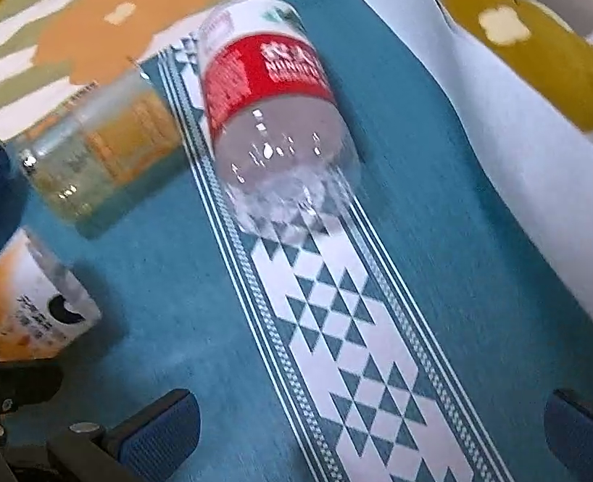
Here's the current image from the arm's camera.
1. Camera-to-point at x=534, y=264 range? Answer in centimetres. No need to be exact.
approx. 22 cm
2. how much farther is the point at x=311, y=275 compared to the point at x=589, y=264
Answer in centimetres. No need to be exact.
approx. 7 cm
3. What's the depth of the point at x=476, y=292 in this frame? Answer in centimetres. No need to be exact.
approx. 22 cm
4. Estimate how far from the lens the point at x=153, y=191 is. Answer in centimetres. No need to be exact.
approx. 29 cm
